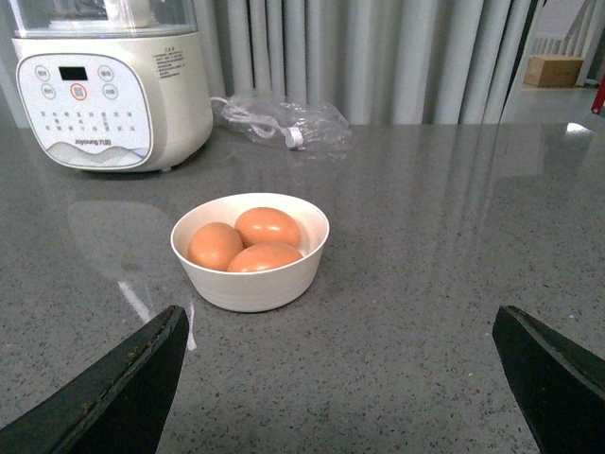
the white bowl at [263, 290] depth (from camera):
248 mm
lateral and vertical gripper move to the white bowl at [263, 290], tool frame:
left 35 mm / down 88 mm
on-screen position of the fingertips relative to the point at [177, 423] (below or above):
above
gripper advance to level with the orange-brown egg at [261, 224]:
189 mm
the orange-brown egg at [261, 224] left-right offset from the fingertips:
left 42 mm
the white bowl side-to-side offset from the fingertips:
left 35 mm
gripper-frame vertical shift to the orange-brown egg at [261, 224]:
down 77 mm
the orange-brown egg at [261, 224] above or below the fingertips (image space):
above
